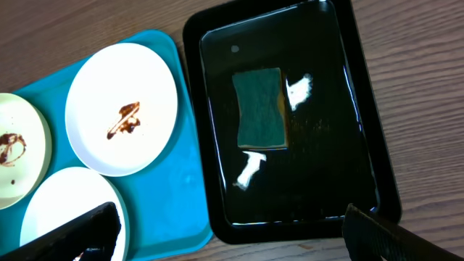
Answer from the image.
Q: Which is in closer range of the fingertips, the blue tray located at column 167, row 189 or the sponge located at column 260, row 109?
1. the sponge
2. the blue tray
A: 1
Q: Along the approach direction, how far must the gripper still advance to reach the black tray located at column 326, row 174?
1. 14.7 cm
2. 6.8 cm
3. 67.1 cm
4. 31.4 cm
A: 1
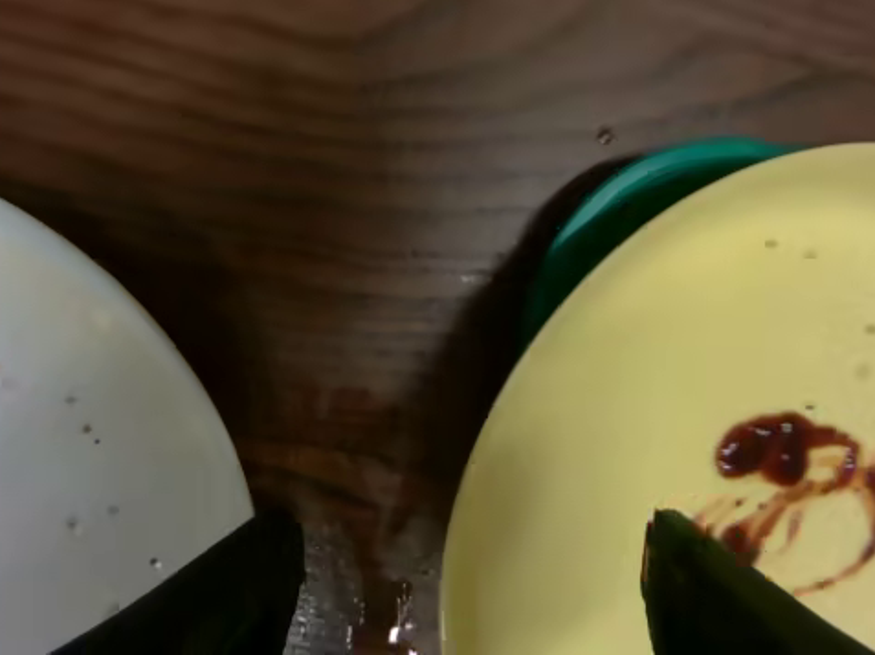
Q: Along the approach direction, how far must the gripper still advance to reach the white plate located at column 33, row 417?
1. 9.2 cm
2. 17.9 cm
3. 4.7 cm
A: 3
